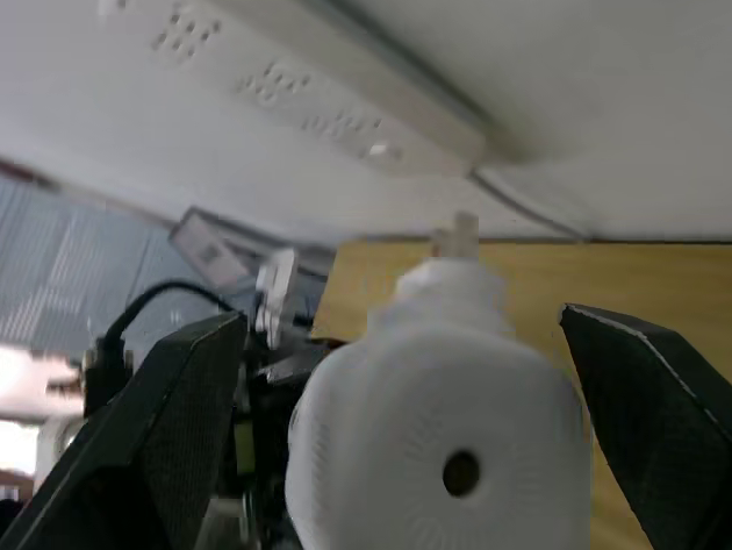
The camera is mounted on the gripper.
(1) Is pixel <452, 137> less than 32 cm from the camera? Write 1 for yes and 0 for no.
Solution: 1
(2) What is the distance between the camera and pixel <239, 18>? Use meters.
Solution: 0.187 m
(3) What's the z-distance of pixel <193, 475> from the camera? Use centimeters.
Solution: 7.2 cm
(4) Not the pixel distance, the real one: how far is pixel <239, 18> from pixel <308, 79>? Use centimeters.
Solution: 4.3 cm
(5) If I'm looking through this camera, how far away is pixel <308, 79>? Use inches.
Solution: 8.7 in
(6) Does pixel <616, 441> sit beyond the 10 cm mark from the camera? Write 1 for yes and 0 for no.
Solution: 0
